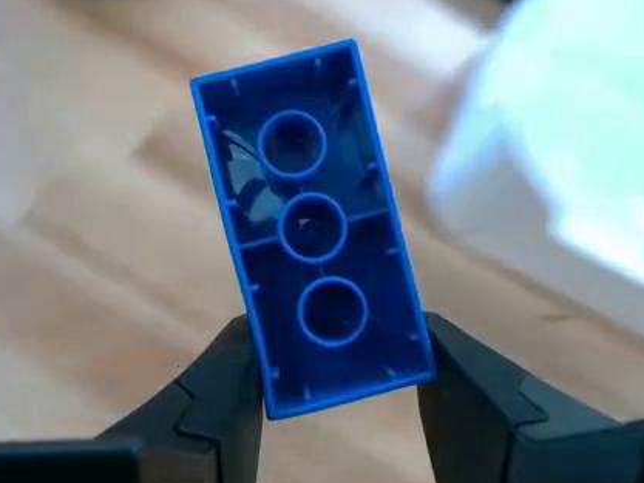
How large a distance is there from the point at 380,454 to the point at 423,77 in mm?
185

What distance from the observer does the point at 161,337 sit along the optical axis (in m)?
0.201

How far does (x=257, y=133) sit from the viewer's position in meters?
0.091

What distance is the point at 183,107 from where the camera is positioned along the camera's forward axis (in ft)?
0.746

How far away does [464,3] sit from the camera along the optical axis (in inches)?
11.18

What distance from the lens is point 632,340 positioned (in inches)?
10.26

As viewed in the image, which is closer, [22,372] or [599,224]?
[22,372]

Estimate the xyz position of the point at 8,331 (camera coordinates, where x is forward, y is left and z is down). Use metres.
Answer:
(0.186, 0.123, 0.035)

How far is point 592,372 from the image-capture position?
25.0 centimetres

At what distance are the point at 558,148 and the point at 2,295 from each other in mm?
276

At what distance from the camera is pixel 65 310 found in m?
0.194

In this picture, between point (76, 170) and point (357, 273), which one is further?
point (76, 170)

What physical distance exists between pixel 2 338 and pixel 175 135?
11.1cm

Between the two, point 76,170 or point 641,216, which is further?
point 641,216

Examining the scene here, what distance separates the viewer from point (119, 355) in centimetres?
19.5

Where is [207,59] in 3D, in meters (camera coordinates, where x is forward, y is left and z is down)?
(0.236, 0.055, -0.087)

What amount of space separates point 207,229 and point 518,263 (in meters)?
0.151

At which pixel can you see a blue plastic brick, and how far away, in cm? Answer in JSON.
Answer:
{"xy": [312, 227], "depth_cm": 9.1}
